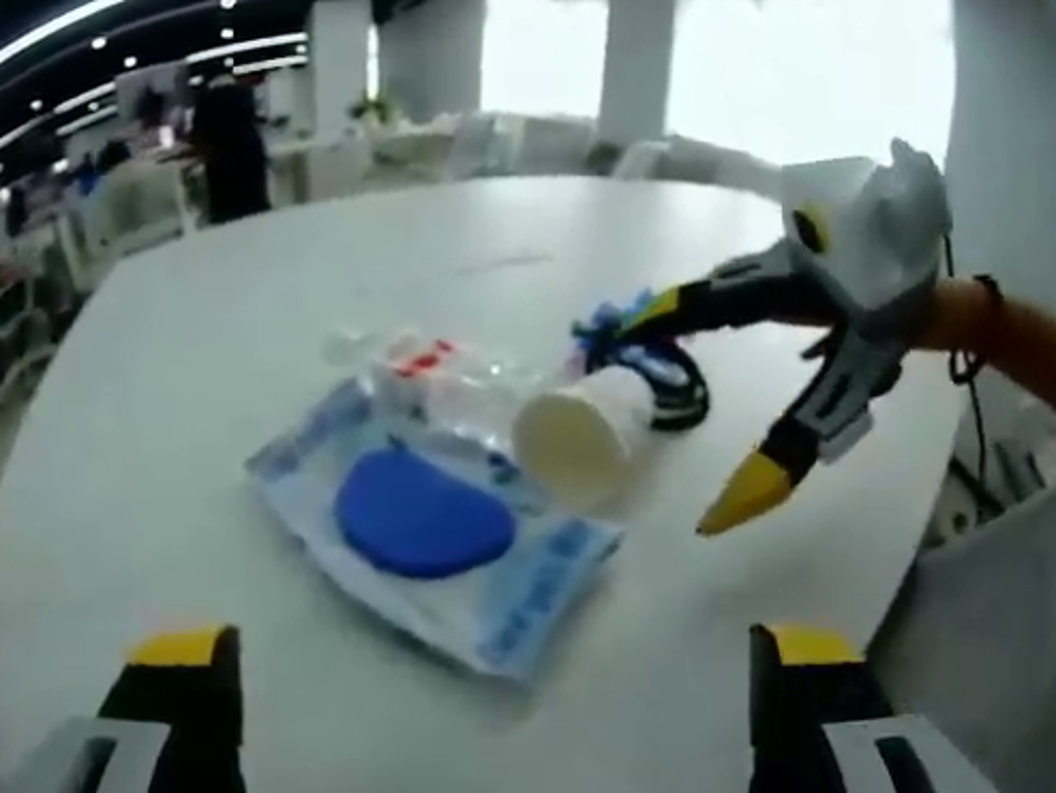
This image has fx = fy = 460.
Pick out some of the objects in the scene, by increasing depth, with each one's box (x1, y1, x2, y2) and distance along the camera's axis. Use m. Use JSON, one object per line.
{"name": "blue wet wipes pack", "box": [246, 379, 621, 679], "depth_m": 0.193}
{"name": "white paper cup", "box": [512, 366, 653, 510], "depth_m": 0.241}

